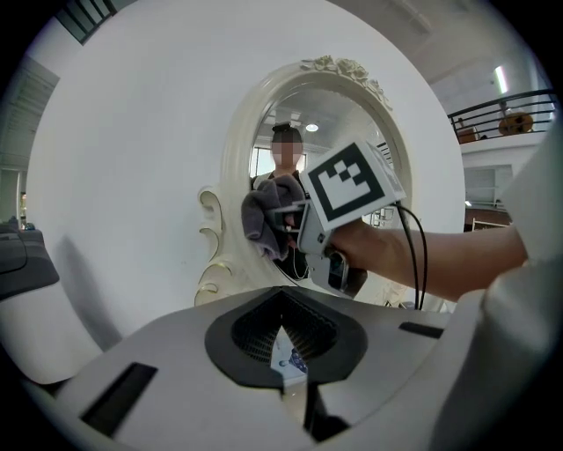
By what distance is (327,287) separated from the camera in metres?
0.148

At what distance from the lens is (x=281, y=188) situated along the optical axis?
0.228m

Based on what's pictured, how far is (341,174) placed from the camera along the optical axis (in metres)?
0.102

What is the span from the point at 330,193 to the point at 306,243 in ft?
0.181

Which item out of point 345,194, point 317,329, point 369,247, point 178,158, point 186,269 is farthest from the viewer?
point 186,269

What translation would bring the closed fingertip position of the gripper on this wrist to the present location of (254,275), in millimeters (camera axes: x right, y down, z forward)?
(-54, 37, 114)

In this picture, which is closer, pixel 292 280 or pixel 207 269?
pixel 207 269

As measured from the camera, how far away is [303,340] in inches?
2.95

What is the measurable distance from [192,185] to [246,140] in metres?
0.123

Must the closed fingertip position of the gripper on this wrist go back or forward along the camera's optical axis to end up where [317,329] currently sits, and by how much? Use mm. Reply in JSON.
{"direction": "back", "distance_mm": 45}

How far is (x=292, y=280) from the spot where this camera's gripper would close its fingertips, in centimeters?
18.2

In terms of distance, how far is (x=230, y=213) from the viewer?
0.207 metres

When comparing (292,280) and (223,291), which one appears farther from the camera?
(292,280)

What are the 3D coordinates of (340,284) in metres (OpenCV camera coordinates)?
(0.070, 0.069, 0.139)

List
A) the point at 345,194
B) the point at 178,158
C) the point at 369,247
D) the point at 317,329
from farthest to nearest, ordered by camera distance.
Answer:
the point at 178,158 → the point at 369,247 → the point at 345,194 → the point at 317,329

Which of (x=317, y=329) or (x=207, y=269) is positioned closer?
(x=317, y=329)

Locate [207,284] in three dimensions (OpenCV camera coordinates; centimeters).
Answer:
(-13.9, 11.5, 22.0)

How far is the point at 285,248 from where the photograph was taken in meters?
0.237

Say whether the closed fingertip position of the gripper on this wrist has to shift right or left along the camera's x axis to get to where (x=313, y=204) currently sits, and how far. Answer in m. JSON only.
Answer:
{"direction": "right", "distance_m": 0.022}

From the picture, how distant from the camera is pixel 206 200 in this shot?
7.94 inches

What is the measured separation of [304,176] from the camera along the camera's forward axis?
0.399 ft

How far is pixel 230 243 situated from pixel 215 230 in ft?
0.110

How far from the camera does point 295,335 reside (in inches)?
3.32

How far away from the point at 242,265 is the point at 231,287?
5.3 cm

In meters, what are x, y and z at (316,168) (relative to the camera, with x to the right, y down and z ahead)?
(0.032, -0.051, 0.115)

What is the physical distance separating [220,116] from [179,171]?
4.96 inches
